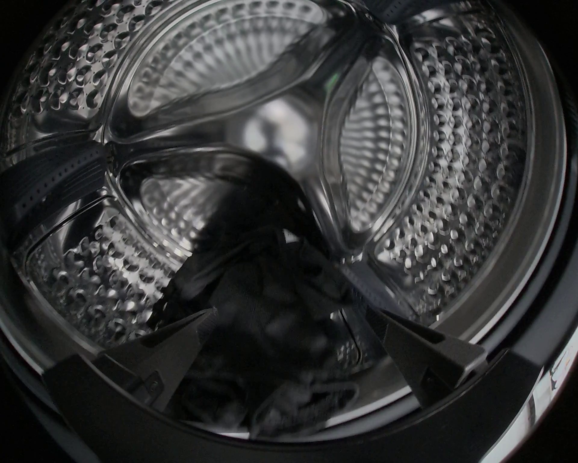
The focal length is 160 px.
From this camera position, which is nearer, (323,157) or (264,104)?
(264,104)

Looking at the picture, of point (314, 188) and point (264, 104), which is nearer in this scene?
point (264, 104)

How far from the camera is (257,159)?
0.552 feet

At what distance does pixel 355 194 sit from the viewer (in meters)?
0.224

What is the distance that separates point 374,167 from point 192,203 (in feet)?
0.895

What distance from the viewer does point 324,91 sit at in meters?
0.132

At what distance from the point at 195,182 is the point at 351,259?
0.282 metres

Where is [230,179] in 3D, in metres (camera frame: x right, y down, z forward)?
(-0.072, -0.065, 0.181)

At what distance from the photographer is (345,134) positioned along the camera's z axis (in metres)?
0.164

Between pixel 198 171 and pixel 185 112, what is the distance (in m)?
0.073

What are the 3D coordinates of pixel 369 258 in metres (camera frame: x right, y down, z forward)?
(0.145, 0.048, 0.261)

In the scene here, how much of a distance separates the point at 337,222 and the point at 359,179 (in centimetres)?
7.5

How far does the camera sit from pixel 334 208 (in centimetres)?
22.5

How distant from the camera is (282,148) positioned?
6.46 inches

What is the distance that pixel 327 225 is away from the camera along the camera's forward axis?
0.786 ft

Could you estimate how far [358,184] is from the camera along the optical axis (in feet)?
0.707
